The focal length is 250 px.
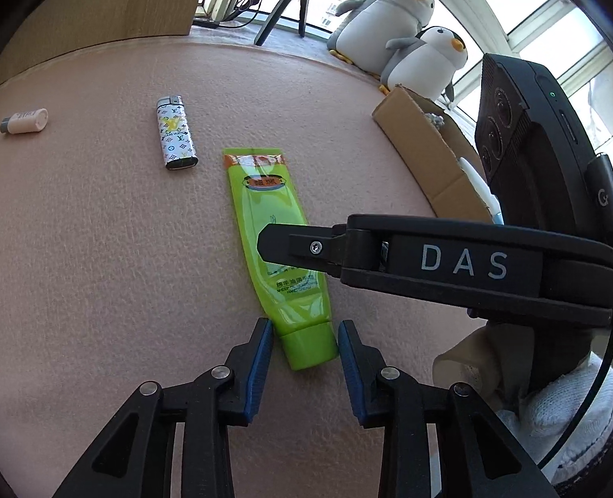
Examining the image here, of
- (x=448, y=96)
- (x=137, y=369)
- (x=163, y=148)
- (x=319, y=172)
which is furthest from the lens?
(x=448, y=96)

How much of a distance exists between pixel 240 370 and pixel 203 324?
53mm

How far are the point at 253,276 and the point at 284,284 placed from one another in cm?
1.9

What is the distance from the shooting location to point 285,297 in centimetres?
12.9

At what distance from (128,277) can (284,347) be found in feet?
0.315

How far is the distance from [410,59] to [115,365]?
0.569 metres

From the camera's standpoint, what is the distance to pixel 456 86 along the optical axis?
0.695 meters

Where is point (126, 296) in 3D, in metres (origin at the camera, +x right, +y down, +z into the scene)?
(-0.098, 0.025, 0.106)

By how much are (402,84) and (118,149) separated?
472mm

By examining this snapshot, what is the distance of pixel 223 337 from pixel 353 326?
0.228 ft

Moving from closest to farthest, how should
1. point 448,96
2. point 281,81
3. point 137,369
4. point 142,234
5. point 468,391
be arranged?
1. point 468,391
2. point 137,369
3. point 142,234
4. point 281,81
5. point 448,96

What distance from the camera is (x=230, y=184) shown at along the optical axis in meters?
0.159

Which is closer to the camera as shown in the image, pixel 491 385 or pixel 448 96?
pixel 491 385

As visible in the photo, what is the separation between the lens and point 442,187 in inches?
10.19

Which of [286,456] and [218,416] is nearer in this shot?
[218,416]

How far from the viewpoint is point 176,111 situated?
0.159 meters

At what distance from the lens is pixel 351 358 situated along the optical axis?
0.290ft

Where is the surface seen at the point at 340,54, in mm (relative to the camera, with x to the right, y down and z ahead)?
(75, -431, 417)

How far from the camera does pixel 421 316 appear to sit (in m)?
0.197

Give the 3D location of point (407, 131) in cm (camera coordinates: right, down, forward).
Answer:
(13.1, -15.4, 27.6)

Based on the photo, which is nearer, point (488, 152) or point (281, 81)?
point (488, 152)

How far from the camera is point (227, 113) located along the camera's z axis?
19.3 centimetres

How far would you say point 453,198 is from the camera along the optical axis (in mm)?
249
